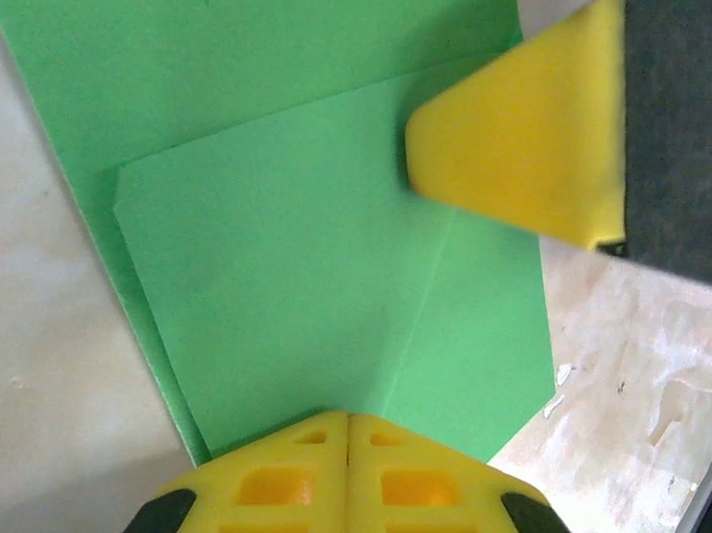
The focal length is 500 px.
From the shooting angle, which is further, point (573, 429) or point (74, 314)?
point (573, 429)

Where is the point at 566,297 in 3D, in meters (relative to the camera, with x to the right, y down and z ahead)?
(0.060, 0.009, 0.143)

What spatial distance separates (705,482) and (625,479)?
4.13 inches

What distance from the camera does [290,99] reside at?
0.078m

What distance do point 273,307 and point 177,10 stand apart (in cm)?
4.6

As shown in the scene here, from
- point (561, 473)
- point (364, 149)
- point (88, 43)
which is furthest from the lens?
point (561, 473)

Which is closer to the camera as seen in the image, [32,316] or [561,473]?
[32,316]

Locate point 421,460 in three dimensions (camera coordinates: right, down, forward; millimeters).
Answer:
(10, 29, 73)

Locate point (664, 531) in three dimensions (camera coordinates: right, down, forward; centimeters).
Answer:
(14.0, 12.0, 22.7)

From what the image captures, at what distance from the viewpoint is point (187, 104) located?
0.068 m

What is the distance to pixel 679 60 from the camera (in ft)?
0.200

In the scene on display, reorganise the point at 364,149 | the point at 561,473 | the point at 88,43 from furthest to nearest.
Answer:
1. the point at 561,473
2. the point at 364,149
3. the point at 88,43

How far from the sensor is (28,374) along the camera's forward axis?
0.062 meters

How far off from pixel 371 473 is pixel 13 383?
0.048 meters

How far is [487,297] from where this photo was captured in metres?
0.117

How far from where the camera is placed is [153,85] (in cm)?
6.5

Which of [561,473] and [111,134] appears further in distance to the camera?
[561,473]

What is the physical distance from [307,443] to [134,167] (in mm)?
49

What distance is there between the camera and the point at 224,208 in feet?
0.240

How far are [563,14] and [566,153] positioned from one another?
7.6cm

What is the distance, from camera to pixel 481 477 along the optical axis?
69 mm

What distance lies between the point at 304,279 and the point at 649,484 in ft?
0.656

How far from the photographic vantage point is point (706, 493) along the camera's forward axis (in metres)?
0.261
